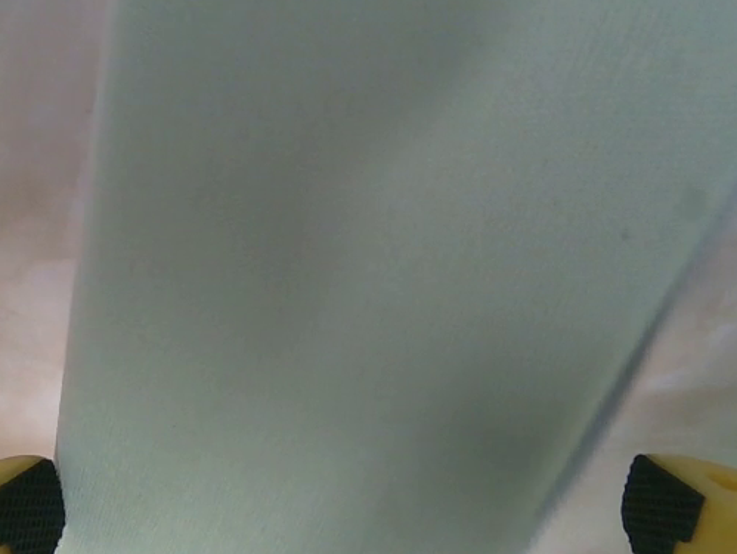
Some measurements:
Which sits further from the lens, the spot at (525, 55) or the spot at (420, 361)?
spot at (420, 361)
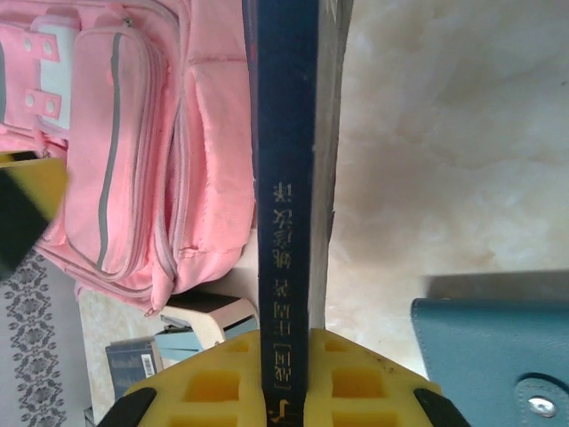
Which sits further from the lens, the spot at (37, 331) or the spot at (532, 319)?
spot at (37, 331)
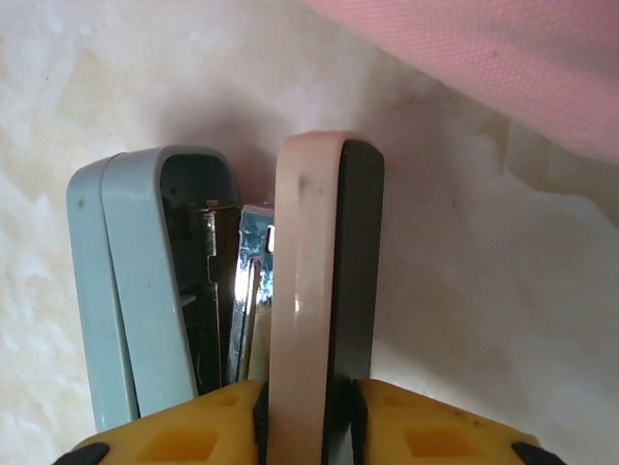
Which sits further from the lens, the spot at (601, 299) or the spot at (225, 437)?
spot at (601, 299)
